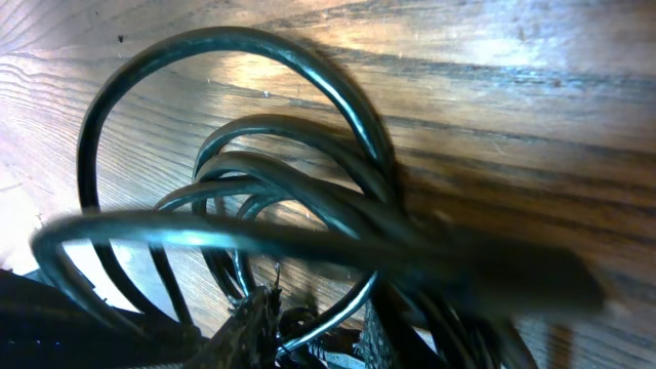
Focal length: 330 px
Relative to the camera, the spot at <381, 70> sits at a depth of 6.3 centimeters.
Relative to the camera, the spot at <18, 119> sits at a depth of 30.3 centimeters.
Relative to the camera, the spot at <19, 298> sits at a depth of 8.8 centimeters.
Relative to the camera, the spot at <16, 40> sits at a depth of 19.6 centimeters.
